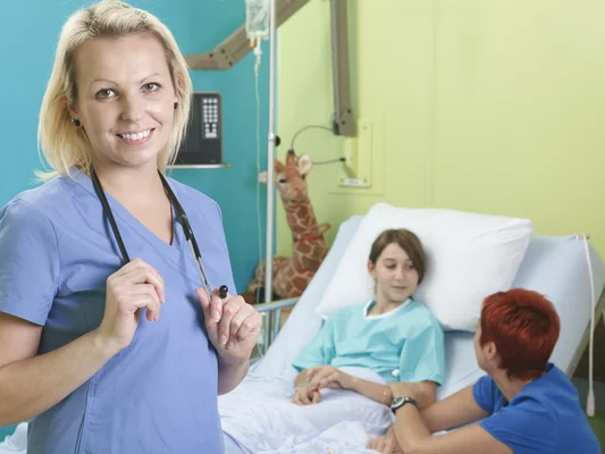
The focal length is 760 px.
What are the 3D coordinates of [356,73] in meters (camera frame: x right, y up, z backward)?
(0.24, 0.69, -3.42)

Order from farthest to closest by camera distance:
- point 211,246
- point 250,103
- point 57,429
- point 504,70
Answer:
point 250,103 → point 504,70 → point 211,246 → point 57,429

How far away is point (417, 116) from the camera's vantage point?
3204 mm

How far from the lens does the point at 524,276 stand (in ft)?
7.83

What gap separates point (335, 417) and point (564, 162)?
136 centimetres

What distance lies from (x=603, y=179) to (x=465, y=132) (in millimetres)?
576

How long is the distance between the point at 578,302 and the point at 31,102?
1.98 m

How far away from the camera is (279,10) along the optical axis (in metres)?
3.09

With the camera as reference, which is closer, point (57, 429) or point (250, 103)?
point (57, 429)

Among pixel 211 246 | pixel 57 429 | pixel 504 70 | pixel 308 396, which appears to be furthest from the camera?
pixel 504 70

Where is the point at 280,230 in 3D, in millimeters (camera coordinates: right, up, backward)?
(-109, -20, -3854)

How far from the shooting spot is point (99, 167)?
3.32ft

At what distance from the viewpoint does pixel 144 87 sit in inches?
39.4

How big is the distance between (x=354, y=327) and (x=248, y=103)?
5.18 feet

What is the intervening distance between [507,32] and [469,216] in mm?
855

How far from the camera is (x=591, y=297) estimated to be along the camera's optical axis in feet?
7.49

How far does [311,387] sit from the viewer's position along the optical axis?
216 centimetres

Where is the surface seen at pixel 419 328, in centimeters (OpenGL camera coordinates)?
(35, -30, -227)

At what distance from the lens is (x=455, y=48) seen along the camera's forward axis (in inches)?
120

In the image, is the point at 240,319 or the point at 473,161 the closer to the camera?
the point at 240,319

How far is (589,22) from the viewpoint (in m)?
2.71

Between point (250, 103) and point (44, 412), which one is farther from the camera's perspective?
point (250, 103)

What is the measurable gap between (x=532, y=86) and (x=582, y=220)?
531 mm
